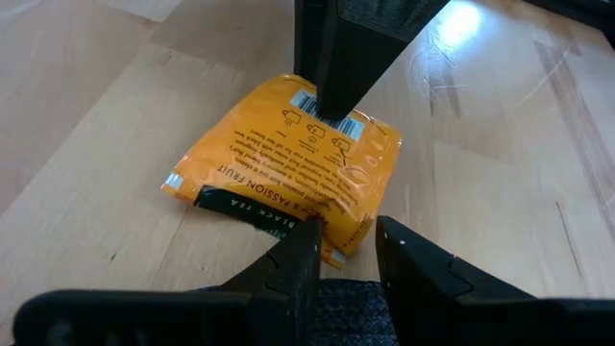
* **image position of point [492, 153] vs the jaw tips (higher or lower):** higher
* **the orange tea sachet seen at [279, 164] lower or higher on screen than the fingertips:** higher
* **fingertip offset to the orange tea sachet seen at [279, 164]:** left by 2.1 centimetres / up by 2.1 centimetres / forward by 1.0 centimetres
